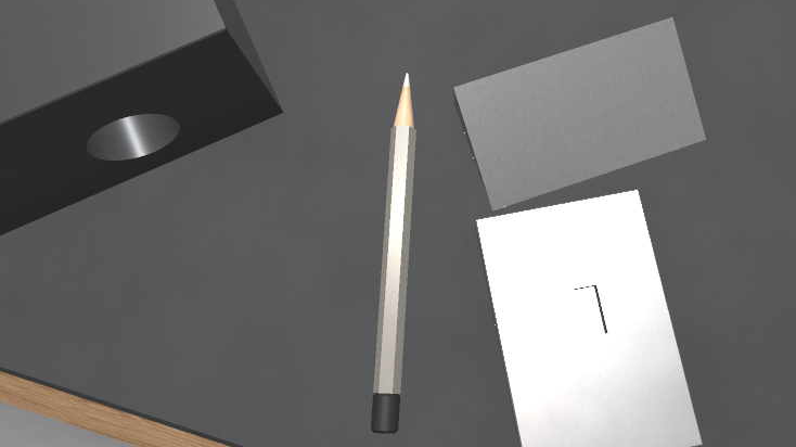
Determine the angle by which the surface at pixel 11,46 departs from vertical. Roughly 90 degrees
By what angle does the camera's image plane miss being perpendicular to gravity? Roughly 13 degrees
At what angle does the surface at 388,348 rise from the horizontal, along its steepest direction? Roughly 0 degrees
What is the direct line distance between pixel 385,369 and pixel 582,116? Roughly 13 centimetres
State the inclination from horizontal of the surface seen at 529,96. Roughly 19 degrees
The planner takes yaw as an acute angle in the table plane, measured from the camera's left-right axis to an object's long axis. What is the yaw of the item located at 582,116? Roughly 18 degrees
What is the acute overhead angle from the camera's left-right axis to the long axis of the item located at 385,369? Roughly 86 degrees
